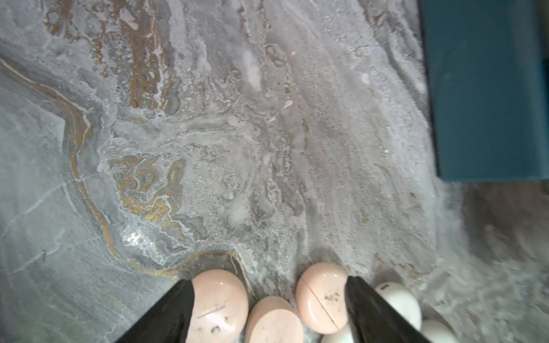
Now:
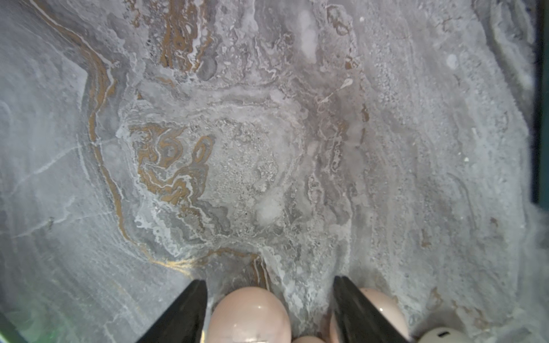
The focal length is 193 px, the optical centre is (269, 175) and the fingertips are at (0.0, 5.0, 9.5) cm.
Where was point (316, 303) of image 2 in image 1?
[286, 282]
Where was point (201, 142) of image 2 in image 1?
[174, 166]
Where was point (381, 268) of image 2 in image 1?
[333, 245]
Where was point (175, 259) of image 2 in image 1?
[162, 267]
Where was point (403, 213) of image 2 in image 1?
[345, 199]
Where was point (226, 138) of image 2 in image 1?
[195, 160]
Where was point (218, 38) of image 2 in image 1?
[178, 79]
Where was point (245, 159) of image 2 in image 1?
[212, 174]
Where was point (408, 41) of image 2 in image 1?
[331, 66]
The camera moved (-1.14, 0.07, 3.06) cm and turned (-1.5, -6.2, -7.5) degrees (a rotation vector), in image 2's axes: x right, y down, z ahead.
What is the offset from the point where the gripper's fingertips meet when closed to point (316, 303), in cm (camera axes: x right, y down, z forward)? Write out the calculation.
Same point in image 1: (286, 282)
Lens distortion: small
Without the rotation = (286, 282) rotated by (1.5, 6.2, 7.5) degrees = (293, 279)
Shift in y = 279 - 303 = -24 px
Pixels from centre = 279 - 175 = 104 px
Depth = (focal length · move down - pixels from centre · move ahead) / shift = (193 · 0.07 - 104 · 3.06) / (-24) = (13.51 - 318.24) / (-24) = -304.73 / (-24) = 12.7 cm
Right of the camera ≈ 3.1 cm
Down from the camera ≈ 7.9 cm
Offset = (right, down, depth) - fingertips = (3.1, 7.9, 12.7) - (0.0, 5.0, 9.5) = (3.1, 2.9, 3.2) cm
Between the fingers? no
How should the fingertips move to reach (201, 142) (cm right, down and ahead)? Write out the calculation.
Same point in image 1: (174, 166)
Lens distortion: small
Without the rotation = (174, 166) rotated by (1.5, 6.2, 7.5) degrees = (201, 151)
Shift in y = 151 - 142 = 9 px, too small to triangulate
Depth ≈ 12.0 cm
Right of the camera ≈ -4.2 cm
Down from the camera ≈ -1.9 cm
Offset = (right, down, depth) - fingertips = (-4.2, -1.9, 12.0) - (0.0, 5.0, 9.5) = (-4.2, -6.9, 2.5) cm
Between the fingers? no
